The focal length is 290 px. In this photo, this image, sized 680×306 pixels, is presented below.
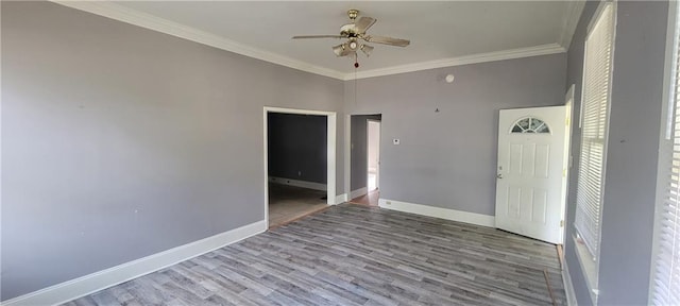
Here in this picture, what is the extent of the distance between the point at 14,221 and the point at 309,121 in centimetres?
580

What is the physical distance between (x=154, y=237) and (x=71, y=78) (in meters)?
1.76

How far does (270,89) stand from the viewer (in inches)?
174

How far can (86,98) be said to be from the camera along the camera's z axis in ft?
8.81

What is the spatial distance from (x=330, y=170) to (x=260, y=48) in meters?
2.78

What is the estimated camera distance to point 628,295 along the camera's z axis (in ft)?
4.22

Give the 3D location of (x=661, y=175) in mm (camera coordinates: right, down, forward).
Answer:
(1232, 88, 1107)

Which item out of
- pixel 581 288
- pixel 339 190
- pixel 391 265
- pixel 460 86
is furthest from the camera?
pixel 339 190

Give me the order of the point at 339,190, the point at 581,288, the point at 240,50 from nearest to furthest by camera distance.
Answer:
the point at 581,288 < the point at 240,50 < the point at 339,190

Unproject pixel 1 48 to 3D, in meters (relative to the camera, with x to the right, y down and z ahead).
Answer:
(-2.64, -0.82, 2.26)

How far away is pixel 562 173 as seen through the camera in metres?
3.86

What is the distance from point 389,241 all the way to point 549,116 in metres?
2.75

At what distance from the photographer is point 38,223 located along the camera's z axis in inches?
97.6

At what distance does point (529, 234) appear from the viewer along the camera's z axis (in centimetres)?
414

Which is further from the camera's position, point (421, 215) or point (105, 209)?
point (421, 215)

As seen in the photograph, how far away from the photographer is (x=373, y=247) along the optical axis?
3.83m

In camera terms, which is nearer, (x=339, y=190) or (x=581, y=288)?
(x=581, y=288)

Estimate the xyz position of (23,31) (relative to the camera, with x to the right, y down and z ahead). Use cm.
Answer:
(-256, -98, 234)

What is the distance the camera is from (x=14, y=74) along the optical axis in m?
2.31

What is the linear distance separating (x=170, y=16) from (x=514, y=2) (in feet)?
11.1

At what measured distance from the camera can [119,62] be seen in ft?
9.41

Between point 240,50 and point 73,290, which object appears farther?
point 240,50

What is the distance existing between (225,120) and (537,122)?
428cm
